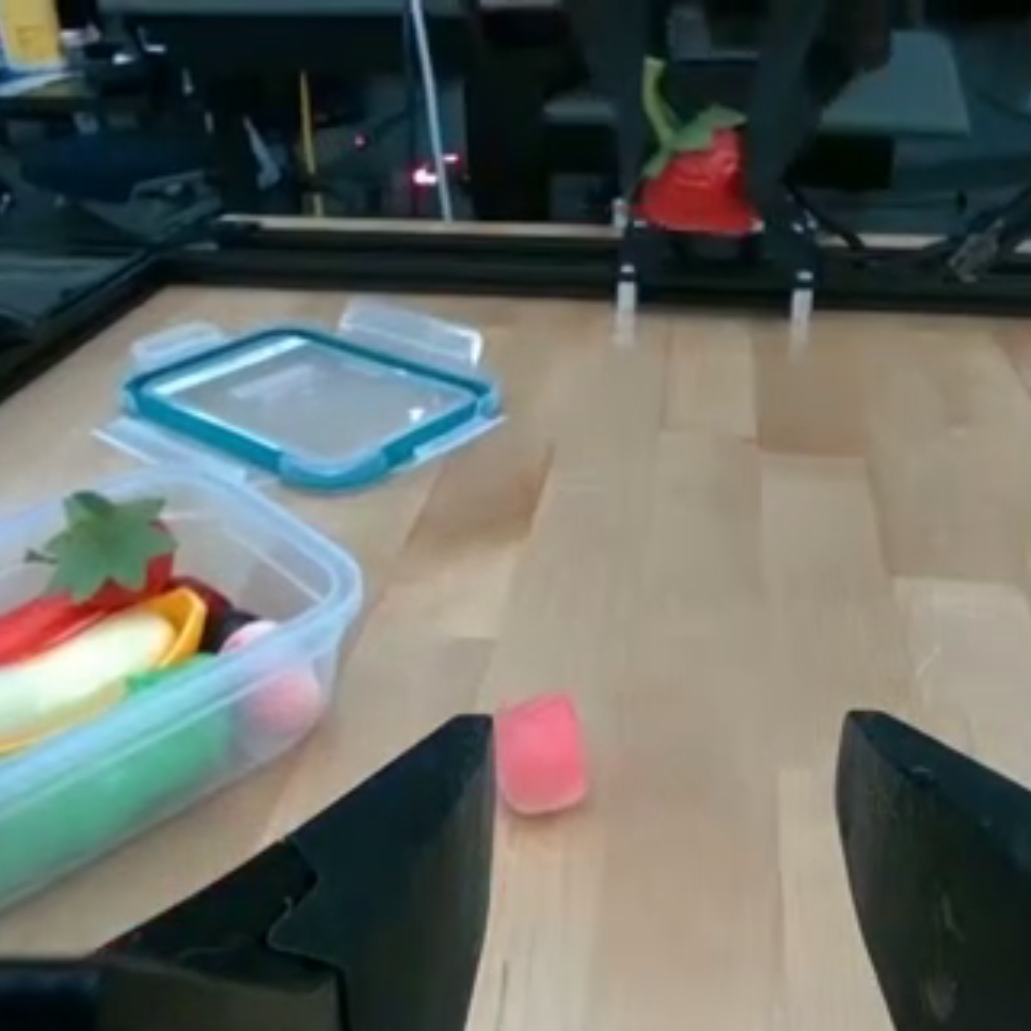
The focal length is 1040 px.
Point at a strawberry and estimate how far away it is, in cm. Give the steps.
Location: (113, 549)
Edges: (45, 543), (175, 560)
Span in pixels = √((175 − 45)² + (560 − 543)²) = 131 px
Actual span ≈ 3.8 cm
Depth = focal length × actual span ÷ span in pixels = 1040 × 3.8 ÷ 131 = 30.2 cm
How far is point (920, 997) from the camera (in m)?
0.09
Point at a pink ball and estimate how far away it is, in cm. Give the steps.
Location: (539, 738)
Edges: (532, 700), (546, 811)
Span in pixels = √((546 − 532)² + (811 − 700)²) = 112 px
Actual span ≈ 3.0 cm
Depth = focal length × actual span ÷ span in pixels = 1040 × 3.0 ÷ 112 = 27.9 cm
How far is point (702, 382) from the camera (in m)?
0.54
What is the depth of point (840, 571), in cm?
39.4
